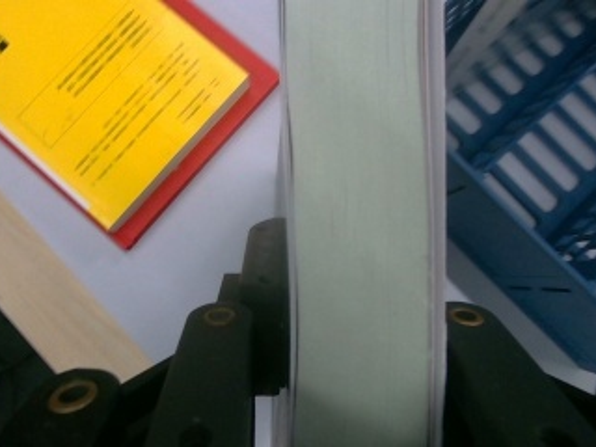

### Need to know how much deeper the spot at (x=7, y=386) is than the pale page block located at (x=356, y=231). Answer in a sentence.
Depth difference is 29.2 cm.

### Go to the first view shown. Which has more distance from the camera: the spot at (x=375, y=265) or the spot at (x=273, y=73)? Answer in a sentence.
My answer is the spot at (x=273, y=73).

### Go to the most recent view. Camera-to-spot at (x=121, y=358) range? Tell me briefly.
Depth: 30.2 cm.

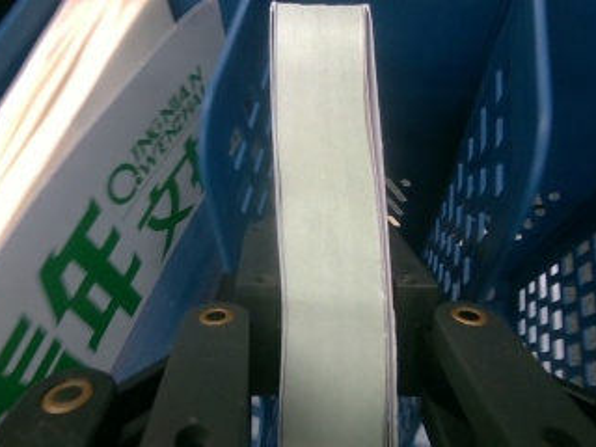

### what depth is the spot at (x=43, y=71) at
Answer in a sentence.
It's about 13.5 cm away.

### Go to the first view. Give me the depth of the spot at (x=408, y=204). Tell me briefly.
Depth: 6.1 cm.

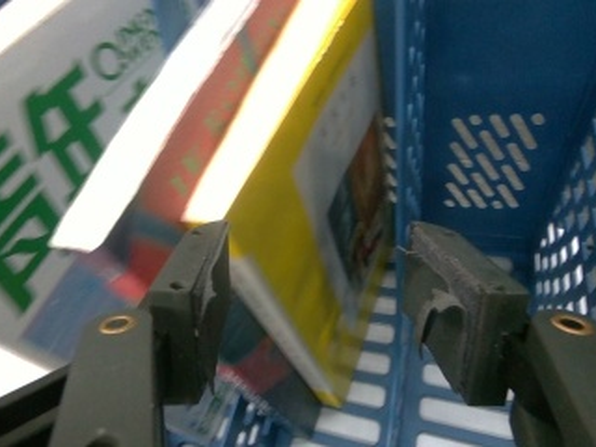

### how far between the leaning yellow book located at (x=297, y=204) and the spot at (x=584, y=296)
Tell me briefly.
About 15.0 cm apart.

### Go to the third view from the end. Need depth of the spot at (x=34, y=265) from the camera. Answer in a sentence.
The spot at (x=34, y=265) sits about 30.7 cm away.

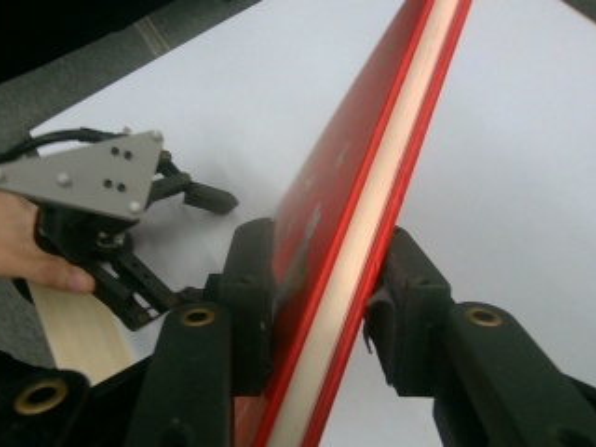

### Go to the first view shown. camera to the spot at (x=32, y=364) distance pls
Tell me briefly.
About 37.0 cm from the camera.

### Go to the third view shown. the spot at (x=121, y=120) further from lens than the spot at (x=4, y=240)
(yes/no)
yes

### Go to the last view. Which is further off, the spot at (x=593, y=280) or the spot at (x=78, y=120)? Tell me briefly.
Probably the spot at (x=78, y=120).

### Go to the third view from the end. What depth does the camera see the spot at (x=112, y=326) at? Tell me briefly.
About 15.6 cm.

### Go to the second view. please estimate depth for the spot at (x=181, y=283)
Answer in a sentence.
It's about 19.7 cm away.

